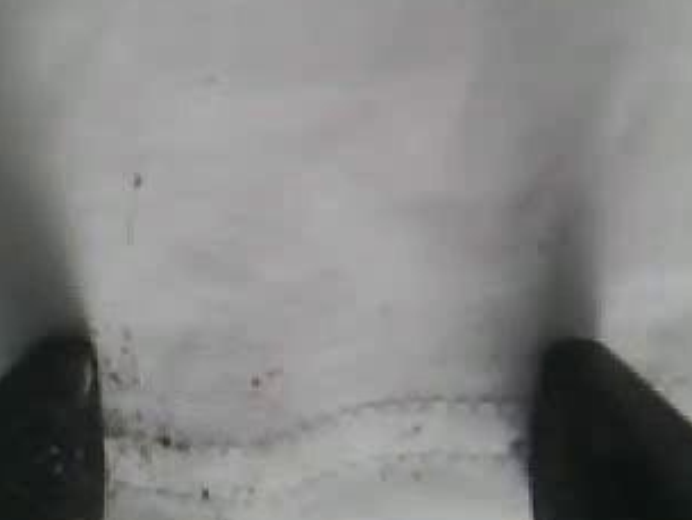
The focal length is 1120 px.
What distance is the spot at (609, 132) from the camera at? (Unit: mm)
105mm
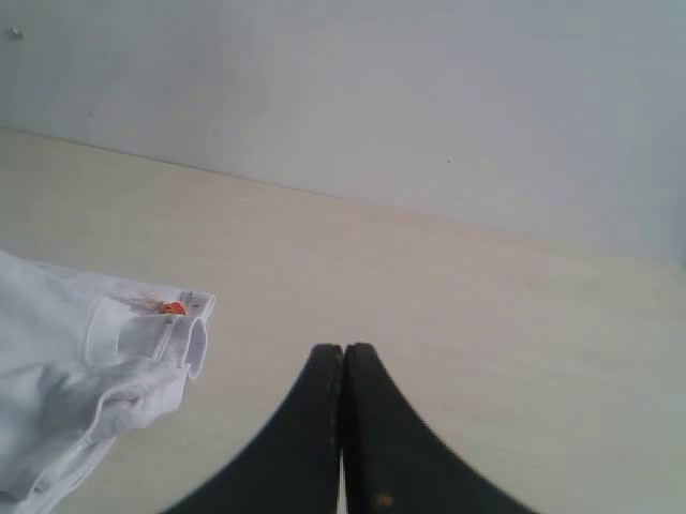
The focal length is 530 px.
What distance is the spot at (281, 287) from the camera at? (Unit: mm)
486mm
